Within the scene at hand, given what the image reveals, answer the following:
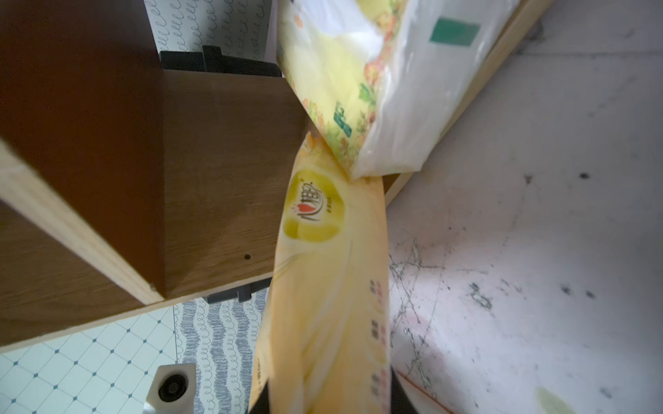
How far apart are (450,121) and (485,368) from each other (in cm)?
12.6

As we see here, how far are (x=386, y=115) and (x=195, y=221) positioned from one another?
17.6cm

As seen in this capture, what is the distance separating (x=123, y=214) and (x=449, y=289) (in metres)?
0.18

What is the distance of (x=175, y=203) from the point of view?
0.20 metres

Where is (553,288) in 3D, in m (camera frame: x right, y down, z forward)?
(0.093, 0.033, 0.096)

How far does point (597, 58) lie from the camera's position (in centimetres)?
7.7

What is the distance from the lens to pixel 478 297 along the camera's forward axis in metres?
0.13

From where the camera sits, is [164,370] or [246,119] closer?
[164,370]

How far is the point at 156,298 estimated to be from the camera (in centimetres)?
15.2

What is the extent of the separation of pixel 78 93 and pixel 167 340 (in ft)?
2.01

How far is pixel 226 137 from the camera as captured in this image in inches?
9.86

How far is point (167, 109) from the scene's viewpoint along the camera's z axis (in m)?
0.25

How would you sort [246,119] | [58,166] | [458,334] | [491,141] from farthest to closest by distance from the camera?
[246,119], [458,334], [491,141], [58,166]

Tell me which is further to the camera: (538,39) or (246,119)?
(246,119)

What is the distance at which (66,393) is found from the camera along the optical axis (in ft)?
1.47

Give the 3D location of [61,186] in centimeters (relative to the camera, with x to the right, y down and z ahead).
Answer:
(-8.2, -0.4, 7.1)

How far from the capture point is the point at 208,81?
290 millimetres
